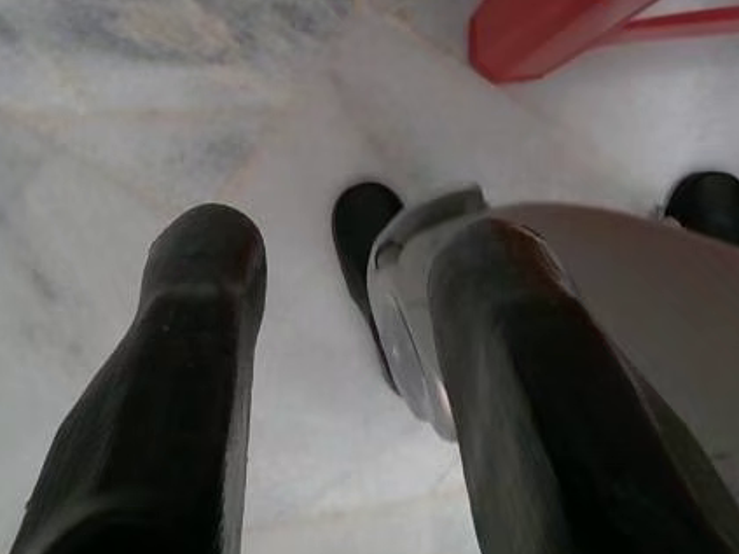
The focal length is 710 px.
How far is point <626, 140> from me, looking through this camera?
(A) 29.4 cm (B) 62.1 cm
(B)
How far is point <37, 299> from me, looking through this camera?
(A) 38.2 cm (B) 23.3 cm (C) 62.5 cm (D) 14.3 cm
(C)
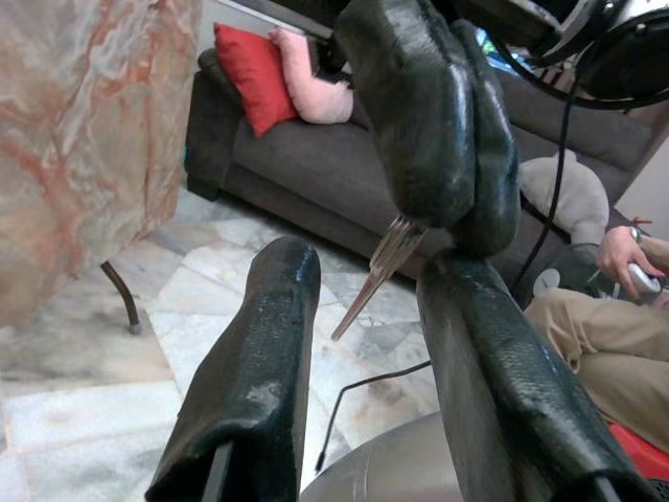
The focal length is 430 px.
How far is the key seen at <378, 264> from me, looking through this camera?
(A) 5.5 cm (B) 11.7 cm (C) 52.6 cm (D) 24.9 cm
(B)
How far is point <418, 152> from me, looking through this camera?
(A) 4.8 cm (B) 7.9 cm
(B)
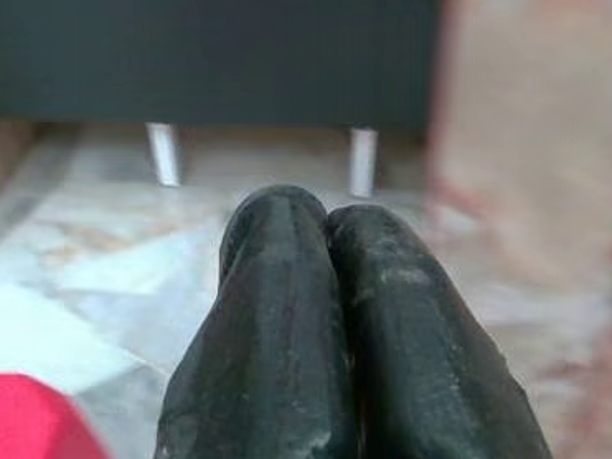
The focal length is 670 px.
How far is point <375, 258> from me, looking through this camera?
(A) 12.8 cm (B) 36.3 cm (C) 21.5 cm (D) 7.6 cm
(D)
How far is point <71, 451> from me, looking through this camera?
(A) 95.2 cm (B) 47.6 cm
(B)
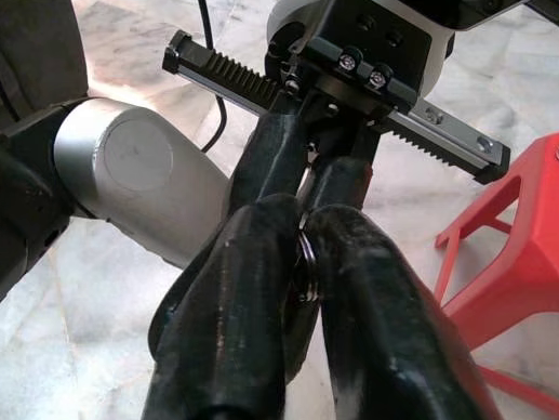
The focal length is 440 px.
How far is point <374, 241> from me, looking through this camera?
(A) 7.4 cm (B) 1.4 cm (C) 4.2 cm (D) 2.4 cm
(A)
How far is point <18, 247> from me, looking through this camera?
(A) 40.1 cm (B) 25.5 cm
(B)
